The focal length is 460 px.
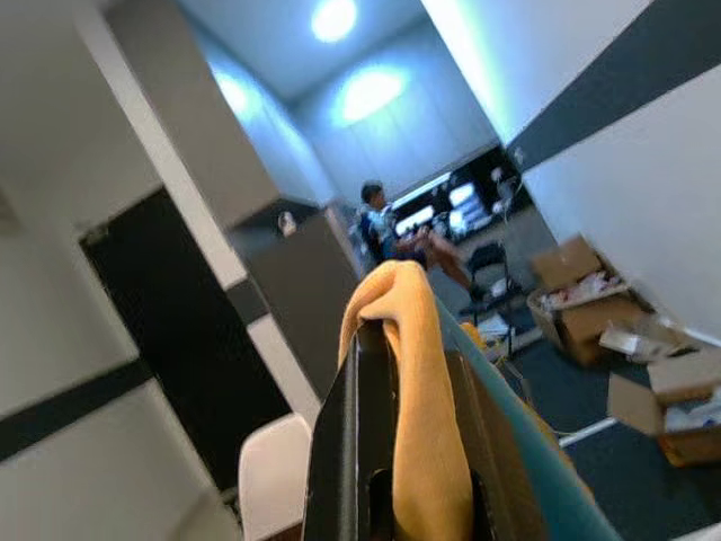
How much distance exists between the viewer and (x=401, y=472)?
0.212 feet

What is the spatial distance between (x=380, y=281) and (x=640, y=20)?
1.360m

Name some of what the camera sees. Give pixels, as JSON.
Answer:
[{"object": "person", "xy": [400, 231]}]

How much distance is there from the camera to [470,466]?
68 mm

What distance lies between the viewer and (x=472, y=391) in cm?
7.3

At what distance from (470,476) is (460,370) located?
0.017 metres

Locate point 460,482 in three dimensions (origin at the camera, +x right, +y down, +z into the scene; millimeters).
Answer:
(14, 31, 65)

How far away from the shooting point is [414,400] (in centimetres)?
7.2

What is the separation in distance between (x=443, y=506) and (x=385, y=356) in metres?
0.028

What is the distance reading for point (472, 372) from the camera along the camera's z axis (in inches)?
3.02

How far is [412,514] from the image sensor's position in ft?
0.195

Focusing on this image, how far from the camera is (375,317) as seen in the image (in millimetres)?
93

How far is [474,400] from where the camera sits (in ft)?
0.238

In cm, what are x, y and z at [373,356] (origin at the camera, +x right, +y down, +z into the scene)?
(0.2, 1.7, 8.2)
